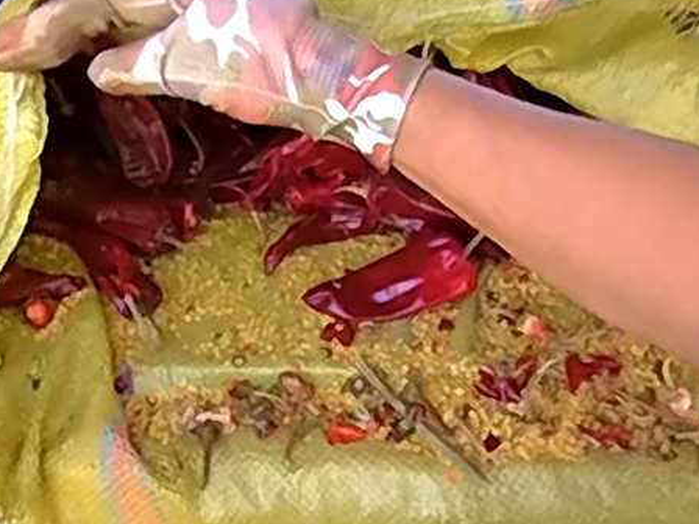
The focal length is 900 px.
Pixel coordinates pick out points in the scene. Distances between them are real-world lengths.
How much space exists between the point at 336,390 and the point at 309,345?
0.104 feet

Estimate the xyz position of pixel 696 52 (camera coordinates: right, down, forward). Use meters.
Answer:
(0.204, -0.123, 0.538)

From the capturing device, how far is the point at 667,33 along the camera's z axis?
54.4 centimetres

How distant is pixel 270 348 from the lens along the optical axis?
19.00 inches

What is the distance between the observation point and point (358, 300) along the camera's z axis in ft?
1.640

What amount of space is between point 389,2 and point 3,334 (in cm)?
27.4

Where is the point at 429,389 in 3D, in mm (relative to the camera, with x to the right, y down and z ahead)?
(41, 66, 464)

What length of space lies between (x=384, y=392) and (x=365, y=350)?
0.031 metres

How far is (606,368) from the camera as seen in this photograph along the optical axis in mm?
469

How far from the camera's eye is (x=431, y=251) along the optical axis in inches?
20.02

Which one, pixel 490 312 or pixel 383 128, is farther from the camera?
pixel 490 312

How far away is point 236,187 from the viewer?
0.576 m

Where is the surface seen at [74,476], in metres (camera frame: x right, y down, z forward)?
(-0.136, 0.106, 0.439)

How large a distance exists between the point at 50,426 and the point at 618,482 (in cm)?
27.8

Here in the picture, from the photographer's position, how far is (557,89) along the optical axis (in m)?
0.545

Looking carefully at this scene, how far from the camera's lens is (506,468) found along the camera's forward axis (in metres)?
0.434

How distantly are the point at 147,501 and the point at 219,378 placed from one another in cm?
7.2

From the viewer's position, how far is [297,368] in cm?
47.2
